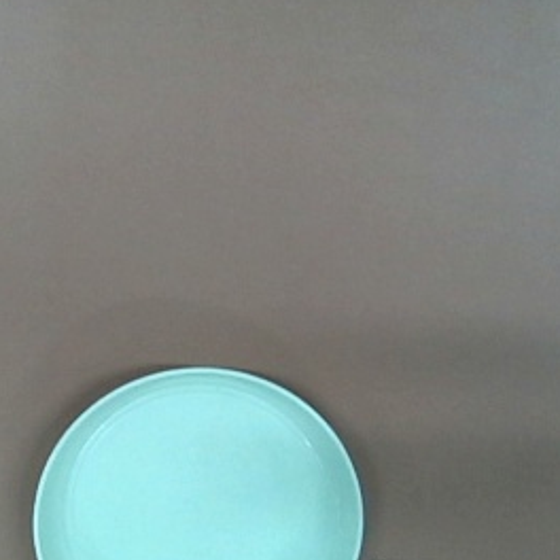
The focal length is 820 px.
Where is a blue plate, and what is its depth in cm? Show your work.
Position in the image: (198, 499)
Opposite edges: (35, 522), (361, 522)
Apparent size = 361 − 35 = 326 px
Actual size ≈ 19.7 cm
Depth = focal length × actual size / apparent size = 820 × 19.7 / 326 = 49.6 cm
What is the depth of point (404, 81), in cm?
47.5
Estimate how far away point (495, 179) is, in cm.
48.6
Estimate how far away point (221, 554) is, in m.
0.517
